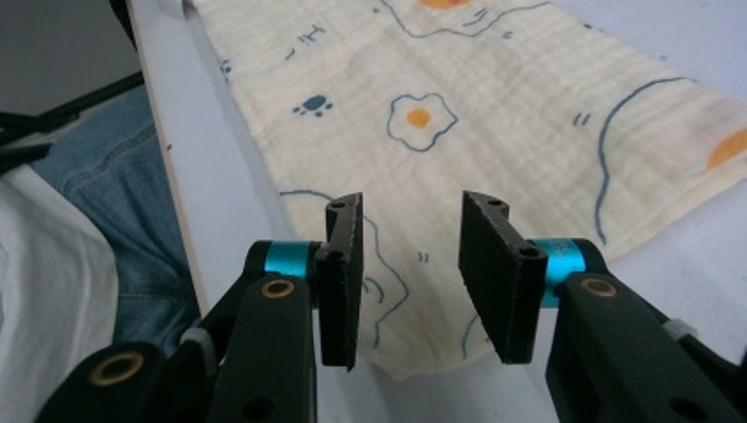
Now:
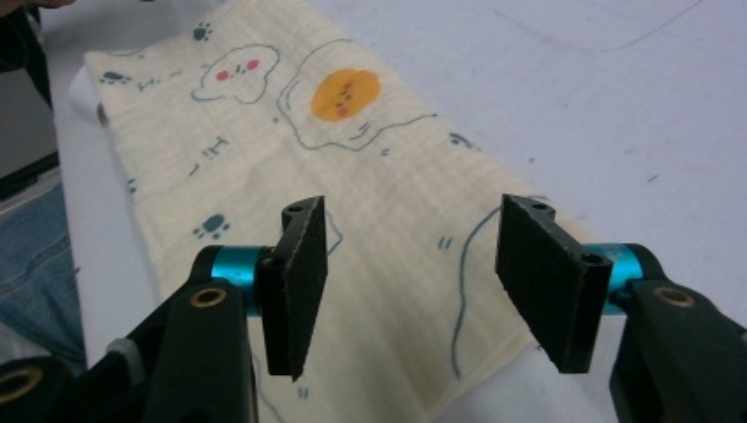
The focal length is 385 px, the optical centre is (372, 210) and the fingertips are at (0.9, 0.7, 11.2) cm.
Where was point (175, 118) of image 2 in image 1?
[266, 8]
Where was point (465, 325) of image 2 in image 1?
[611, 193]
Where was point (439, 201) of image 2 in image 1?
[573, 81]
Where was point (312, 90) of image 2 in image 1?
out of view
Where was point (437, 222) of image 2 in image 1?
[571, 101]
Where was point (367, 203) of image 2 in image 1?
[485, 86]
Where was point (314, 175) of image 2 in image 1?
[423, 61]
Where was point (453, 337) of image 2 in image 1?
[596, 206]
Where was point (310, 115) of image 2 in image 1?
[417, 4]
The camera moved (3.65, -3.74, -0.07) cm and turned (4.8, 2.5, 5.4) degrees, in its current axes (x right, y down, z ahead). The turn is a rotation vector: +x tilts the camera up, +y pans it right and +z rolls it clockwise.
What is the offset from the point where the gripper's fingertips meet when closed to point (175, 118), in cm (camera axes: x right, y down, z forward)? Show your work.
Same point in image 1: (266, 8)
Lens distortion: small
With the camera's turn undone = (266, 8) rotated by (-4.8, -2.5, -5.4) degrees = (235, 56)
Parallax in y = 56 - 118 = -62 px
Pixels from centre = 56 - 210 = -154 px
Depth = (focal length · move down - pixels from centre · move ahead) / parallax = (385 · (-3.74) - (-154) · (-0.07)) / (-62) = (-1439.9 - 10.78) / (-62) = -1450.68 / (-62) = 23.4 cm
Right of the camera = (x - centre x) · depth / focal length = (175 - 372) · 23.4 / 385 = -12.0 cm
Down from the camera = (y - centre y) · depth / focal length = (118 - 210) · 23.4 / 385 = -5.6 cm
From the fingertips = (right, down, depth) - fingertips = (-12.0, -5.6, 23.4) - (0.9, 0.7, 11.2) = (-12.9, -6.3, 12.2) cm
Between the fingers? no
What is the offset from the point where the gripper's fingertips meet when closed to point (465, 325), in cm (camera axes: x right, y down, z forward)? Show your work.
Same point in image 1: (611, 193)
Lens distortion: small
With the camera's turn undone = (611, 193) rotated by (-4.8, -2.5, -5.4) degrees = (587, 204)
Parallax in x = 587 - 465 = 122 px
Pixels from centre = 587 - 372 = 215 px
Depth = (focal length · move right - pixels from centre · move ahead) / parallax = (385 · 3.65 - 215 · (-0.07)) / 122 = (1405.25 - (-15.05)) / 122 = 1420.3 / 122 = 11.6 cm
Right of the camera = (x - centre x) · depth / focal length = (465 - 372) · 11.6 / 385 = 2.8 cm
Down from the camera = (y - centre y) · depth / focal length = (325 - 210) · 11.6 / 385 = 3.5 cm
From the fingertips = (right, down, depth) - fingertips = (2.8, 3.5, 11.6) - (0.9, 0.7, 11.2) = (1.9, 2.8, 0.4) cm
Between the fingers? no
